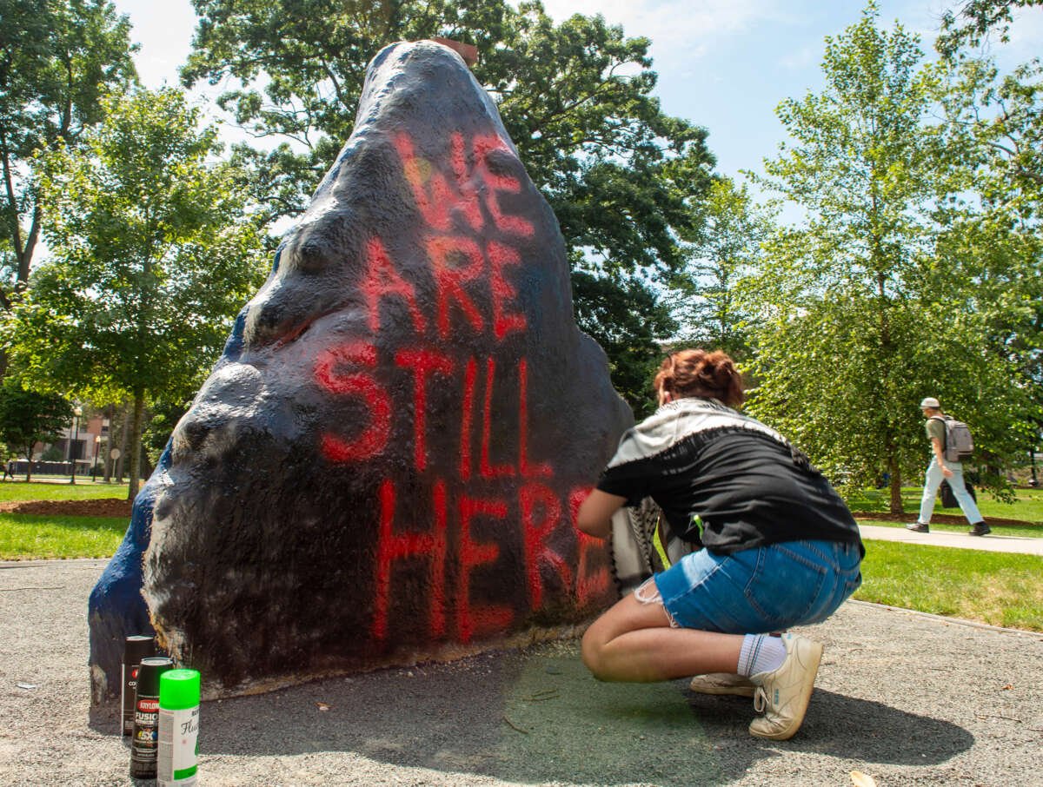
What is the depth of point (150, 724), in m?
2.30
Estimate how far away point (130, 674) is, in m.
2.73
